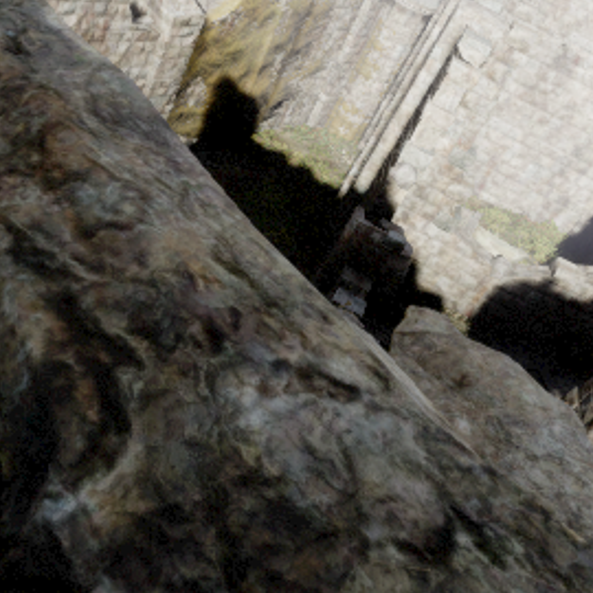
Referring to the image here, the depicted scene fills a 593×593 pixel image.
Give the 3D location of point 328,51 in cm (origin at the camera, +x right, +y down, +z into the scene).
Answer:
(103, -961, 2880)

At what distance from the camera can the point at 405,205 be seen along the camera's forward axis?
22.4 meters

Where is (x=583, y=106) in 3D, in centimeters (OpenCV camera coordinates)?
(1051, -709, 2903)

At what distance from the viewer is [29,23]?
2014 millimetres

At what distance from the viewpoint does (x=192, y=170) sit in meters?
1.81

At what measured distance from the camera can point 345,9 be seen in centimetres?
2775

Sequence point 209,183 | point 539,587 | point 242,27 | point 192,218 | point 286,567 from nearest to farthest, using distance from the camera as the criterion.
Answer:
point 286,567 < point 539,587 < point 192,218 < point 209,183 < point 242,27

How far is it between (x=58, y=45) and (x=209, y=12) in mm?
23003

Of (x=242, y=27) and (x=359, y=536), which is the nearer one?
(x=359, y=536)

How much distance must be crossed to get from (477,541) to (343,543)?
0.30 m

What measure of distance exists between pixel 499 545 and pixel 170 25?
22.3 metres

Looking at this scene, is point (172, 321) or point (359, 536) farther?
point (172, 321)

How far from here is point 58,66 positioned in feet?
6.18

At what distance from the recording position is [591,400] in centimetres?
1321

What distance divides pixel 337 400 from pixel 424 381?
154 inches

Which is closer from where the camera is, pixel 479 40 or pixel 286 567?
pixel 286 567

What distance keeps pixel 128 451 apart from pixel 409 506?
22.0 inches

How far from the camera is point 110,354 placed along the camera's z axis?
1334mm

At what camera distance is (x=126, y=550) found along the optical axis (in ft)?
3.71

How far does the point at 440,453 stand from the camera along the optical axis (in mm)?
1532

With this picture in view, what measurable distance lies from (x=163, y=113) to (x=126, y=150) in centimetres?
2358

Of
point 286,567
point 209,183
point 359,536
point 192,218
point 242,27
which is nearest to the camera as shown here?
point 286,567

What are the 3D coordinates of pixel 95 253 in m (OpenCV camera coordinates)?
(-0.43, -0.09, 1.45)
